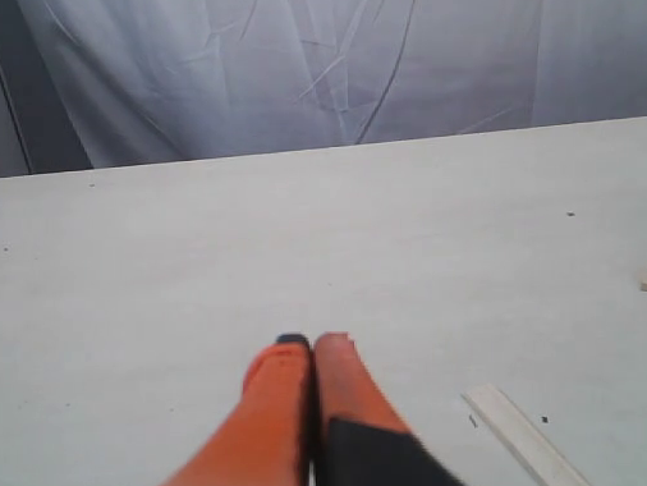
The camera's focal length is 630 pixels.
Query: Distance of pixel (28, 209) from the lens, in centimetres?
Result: Approx. 61.3 centimetres.
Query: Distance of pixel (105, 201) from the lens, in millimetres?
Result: Approx. 617 millimetres.
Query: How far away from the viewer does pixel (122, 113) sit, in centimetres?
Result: Approx. 91.3 centimetres.
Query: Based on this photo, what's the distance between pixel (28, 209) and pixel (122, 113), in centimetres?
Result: Approx. 33.9 centimetres.
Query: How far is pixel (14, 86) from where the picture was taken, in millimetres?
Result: Approx. 991 millimetres.
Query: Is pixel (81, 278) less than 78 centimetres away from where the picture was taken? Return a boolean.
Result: True
